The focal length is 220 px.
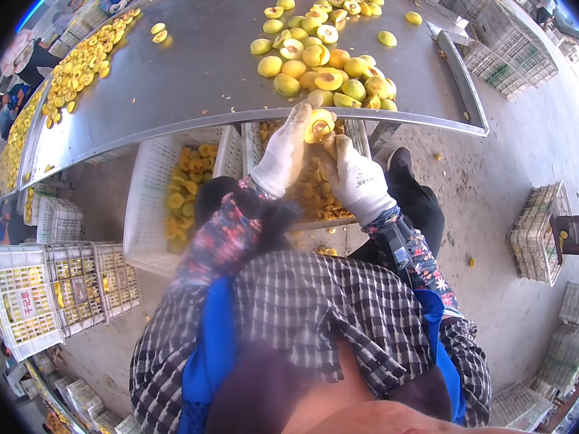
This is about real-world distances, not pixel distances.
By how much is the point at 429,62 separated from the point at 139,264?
1125 millimetres

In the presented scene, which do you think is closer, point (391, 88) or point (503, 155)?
point (391, 88)

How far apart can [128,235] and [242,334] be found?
722mm

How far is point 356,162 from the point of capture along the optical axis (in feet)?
1.047

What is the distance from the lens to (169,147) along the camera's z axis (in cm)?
80.9

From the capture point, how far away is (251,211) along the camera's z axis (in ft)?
1.031

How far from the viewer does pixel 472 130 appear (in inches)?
14.37

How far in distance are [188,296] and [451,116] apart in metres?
0.673

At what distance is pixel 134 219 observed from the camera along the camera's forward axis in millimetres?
674

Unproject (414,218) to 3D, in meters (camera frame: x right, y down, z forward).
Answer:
(0.225, 0.002, 0.356)

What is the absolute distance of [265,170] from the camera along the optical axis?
294mm

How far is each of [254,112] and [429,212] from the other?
400mm

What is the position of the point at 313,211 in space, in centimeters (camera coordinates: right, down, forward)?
(7.3, -1.6, 68.1)

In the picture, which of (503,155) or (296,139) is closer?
(296,139)

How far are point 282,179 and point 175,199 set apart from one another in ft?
2.104

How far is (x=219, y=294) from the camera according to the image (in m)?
0.247

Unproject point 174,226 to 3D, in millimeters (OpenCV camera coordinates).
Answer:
(-486, 38, 851)

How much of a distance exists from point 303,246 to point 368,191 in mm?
527

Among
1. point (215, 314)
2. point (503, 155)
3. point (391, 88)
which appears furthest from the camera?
point (503, 155)

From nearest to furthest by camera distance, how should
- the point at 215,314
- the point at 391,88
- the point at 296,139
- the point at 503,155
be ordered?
1. the point at 215,314
2. the point at 296,139
3. the point at 391,88
4. the point at 503,155

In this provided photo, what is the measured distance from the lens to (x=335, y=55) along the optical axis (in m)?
0.425

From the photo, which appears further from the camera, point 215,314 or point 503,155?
point 503,155

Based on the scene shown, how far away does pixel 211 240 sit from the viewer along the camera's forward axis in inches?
12.41
